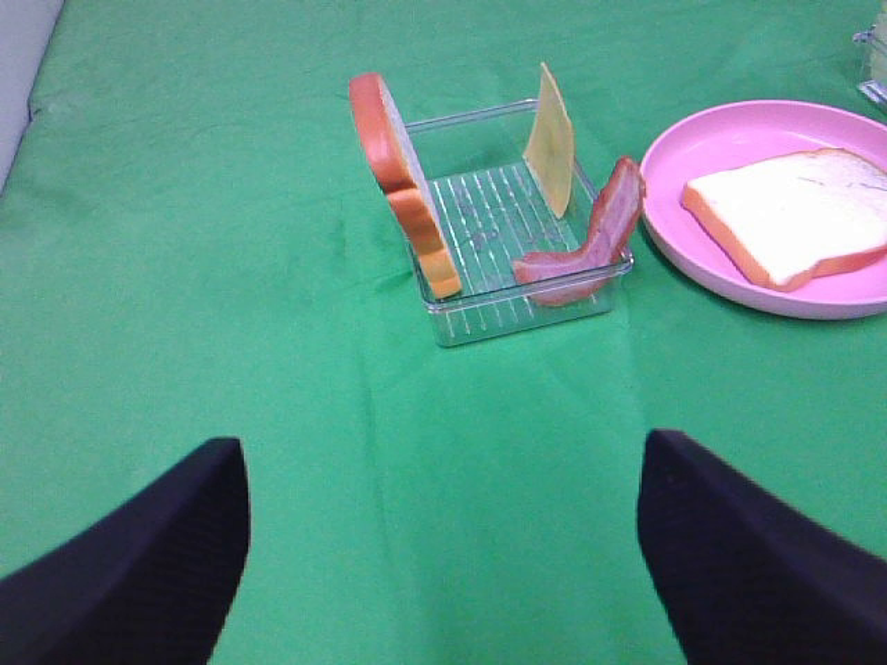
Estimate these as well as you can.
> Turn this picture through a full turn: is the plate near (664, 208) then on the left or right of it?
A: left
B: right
B
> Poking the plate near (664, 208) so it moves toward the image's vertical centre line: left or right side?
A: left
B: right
B
